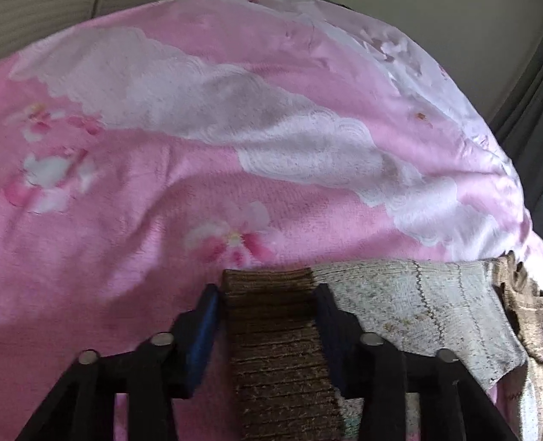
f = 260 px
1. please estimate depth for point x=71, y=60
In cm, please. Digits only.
17.4
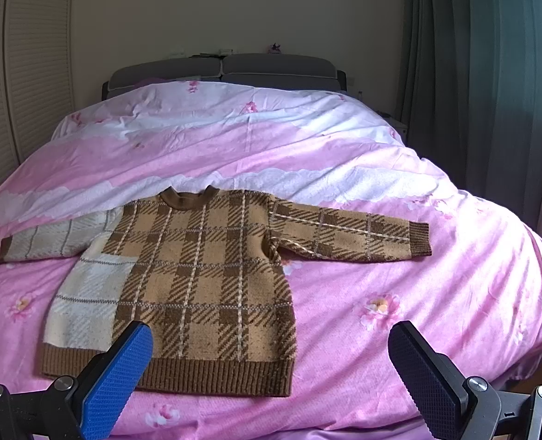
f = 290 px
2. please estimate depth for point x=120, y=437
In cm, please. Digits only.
25.4
